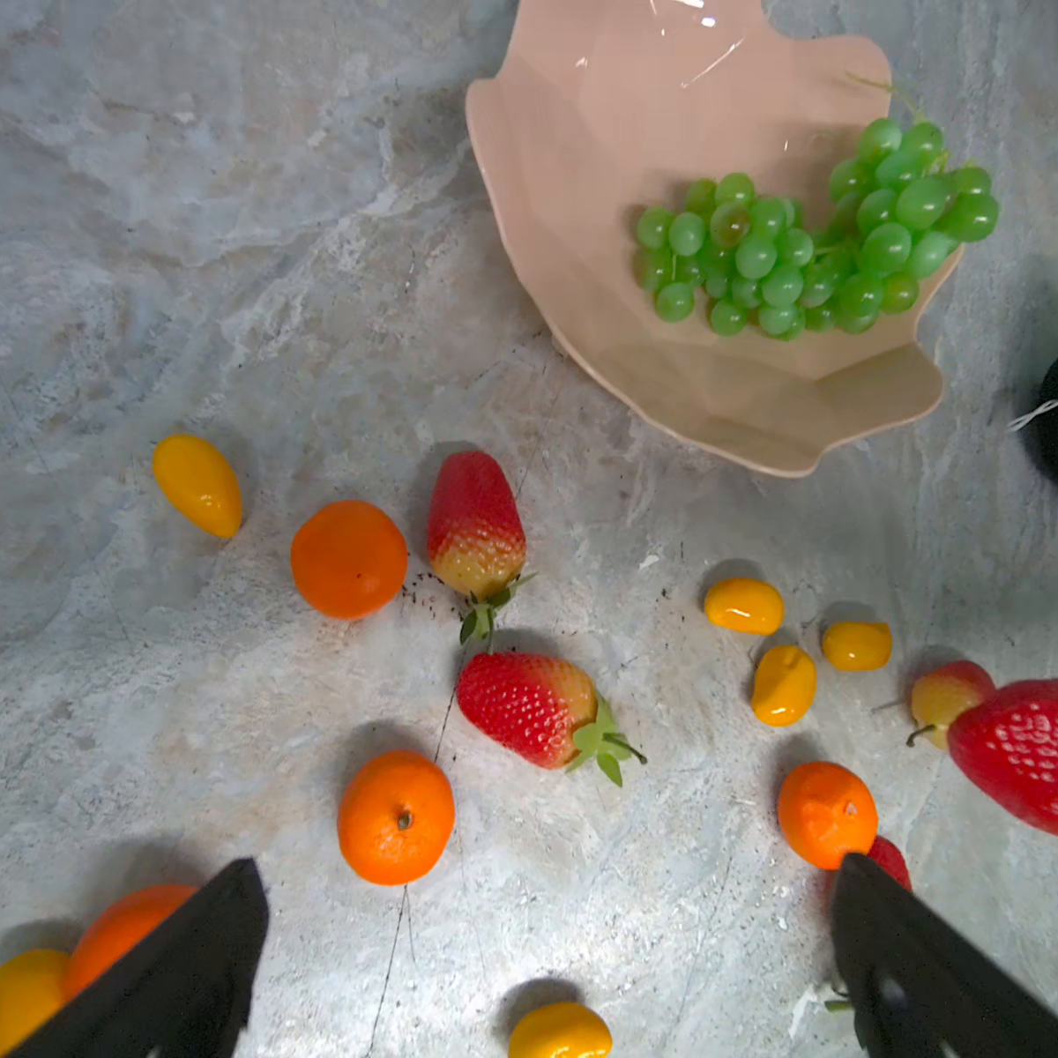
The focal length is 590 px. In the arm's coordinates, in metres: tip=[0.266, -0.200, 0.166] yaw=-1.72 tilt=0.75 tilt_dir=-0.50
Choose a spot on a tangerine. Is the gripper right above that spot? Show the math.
Tangerine: at (395, 819)
Spot straight below the gripper: (439, 769)
Error right in the picture ~ -0.016 m
Error up in the picture ~ -0.015 m
Picture right, in the arm's axes = (cos(yaw), sin(yaw)) = (cos(-1.72), sin(-1.72)) = (-0.149, -0.989)
Picture up, in the arm's axes = (-sin(yaw), cos(yaw)) = (0.989, -0.149)
Move = error right * picture right + error up * picture up = -0.016 * (-0.149, -0.989) + (-0.015) * (0.989, -0.149) = (-0.012, 0.018) m
Target = tip + move = (0.266, -0.200) + (-0.012, 0.018) = (0.254, -0.182) m
Distance to move = sqrt((-0.012)**2 + 0.018**2) = 0.022 m
Lined up (within 0.02 m)? 0.022 >= 0.02, so no
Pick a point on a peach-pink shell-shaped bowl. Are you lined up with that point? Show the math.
Peach-pink shell-shaped bowl: at (497, 184)
Spot straight below the gripper: (439, 769)
Error right in the picture ~ 0.009 m
Error up in the picture ~ 0.208 m
Picture right, in the arm's axes = (cos(yaw), sin(yaw)) = (cos(-1.72), sin(-1.72)) = (-0.149, -0.989)
Picture up, in the arm's axes = (-sin(yaw), cos(yaw)) = (0.989, -0.149)
Move = error right * picture right + error up * picture up = 0.009 * (-0.149, -0.989) + 0.208 * (0.989, -0.149) = (0.204, -0.040) m
Target = tip + move = (0.266, -0.200) + (0.204, -0.040) = (0.470, -0.240) m
Distance to move = sqrt(0.204**2 + (-0.040)**2) = 0.208 m
Lined up (within 0.02 m)? 0.208 >= 0.02, so no
